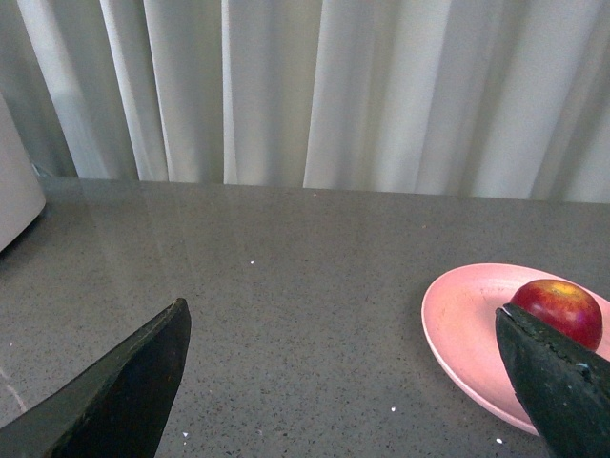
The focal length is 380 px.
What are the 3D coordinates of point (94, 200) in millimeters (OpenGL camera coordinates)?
(-389, 62, -701)

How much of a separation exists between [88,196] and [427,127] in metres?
0.631

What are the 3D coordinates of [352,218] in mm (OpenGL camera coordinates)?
(80, 27, -639)

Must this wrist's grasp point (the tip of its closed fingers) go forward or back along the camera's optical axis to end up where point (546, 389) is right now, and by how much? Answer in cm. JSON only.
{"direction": "back", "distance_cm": 2.1}

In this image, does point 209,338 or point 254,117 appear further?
point 254,117

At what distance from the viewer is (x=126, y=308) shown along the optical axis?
17.86 inches

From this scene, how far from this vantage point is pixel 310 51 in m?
0.609

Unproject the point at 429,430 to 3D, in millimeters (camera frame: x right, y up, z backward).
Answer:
(107, -168, -323)

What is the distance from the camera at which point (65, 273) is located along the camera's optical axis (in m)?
0.514

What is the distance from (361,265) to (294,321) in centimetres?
13.8

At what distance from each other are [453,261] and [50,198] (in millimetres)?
713

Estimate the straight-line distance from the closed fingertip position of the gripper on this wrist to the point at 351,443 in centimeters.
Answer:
26.2

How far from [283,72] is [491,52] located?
32.7 cm

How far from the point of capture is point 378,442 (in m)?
0.314

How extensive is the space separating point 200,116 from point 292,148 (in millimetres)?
173

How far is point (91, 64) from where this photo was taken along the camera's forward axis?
652 mm

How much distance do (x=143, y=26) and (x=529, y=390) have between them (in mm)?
698

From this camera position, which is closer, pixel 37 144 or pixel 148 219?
pixel 148 219

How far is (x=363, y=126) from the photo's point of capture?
2.188 feet

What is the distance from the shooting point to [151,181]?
0.773 meters

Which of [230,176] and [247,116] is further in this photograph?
[230,176]

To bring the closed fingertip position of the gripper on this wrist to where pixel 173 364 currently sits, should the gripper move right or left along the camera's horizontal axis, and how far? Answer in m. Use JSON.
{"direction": "left", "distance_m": 0.040}

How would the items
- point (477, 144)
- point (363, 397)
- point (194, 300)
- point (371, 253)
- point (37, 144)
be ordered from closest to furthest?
point (363, 397) < point (194, 300) < point (371, 253) < point (477, 144) < point (37, 144)

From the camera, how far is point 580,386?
72mm

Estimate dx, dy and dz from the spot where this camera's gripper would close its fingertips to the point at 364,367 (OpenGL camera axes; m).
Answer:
(0.051, -0.111, -0.276)

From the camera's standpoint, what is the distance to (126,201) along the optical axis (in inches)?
27.47

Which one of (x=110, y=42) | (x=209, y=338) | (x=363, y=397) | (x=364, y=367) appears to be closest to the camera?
(x=363, y=397)
